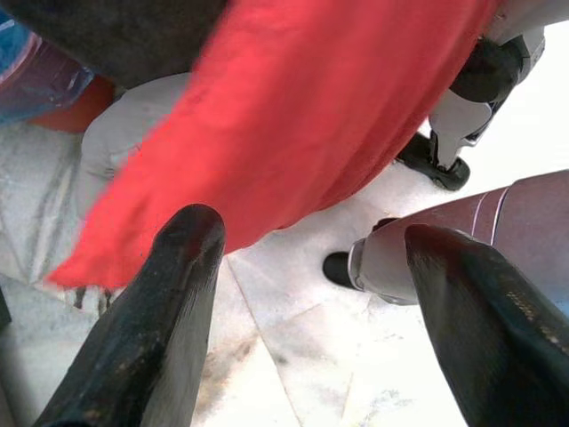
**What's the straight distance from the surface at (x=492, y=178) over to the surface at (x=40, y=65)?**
It's about 80.2 centimeters.

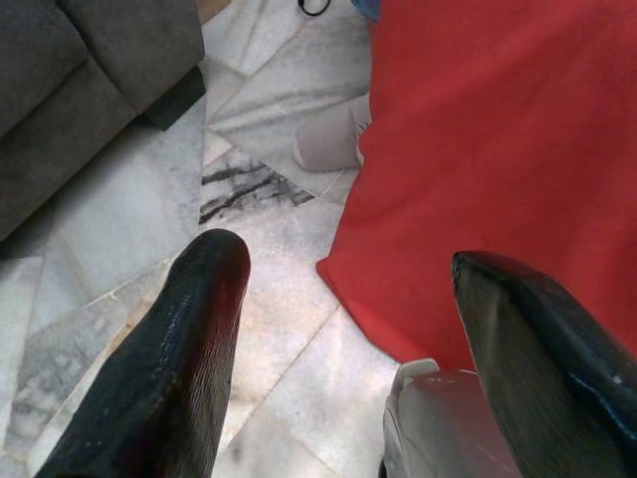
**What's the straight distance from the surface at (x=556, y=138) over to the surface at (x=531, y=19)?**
It's about 7.1 centimeters.

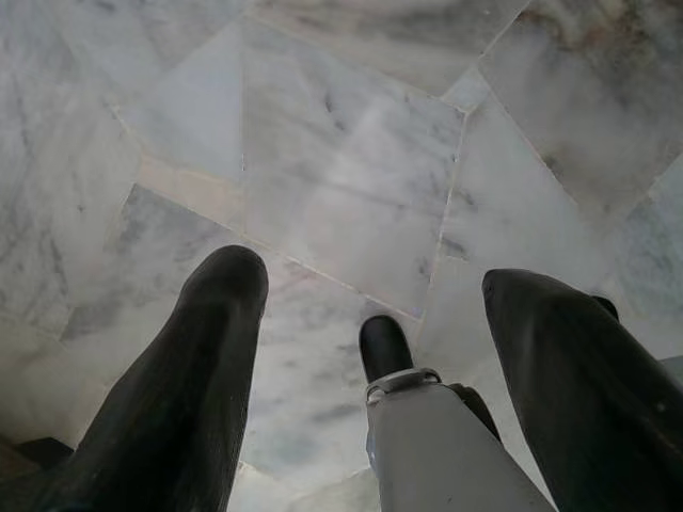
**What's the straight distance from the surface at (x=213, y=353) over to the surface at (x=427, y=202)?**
It's about 60.5 centimeters.

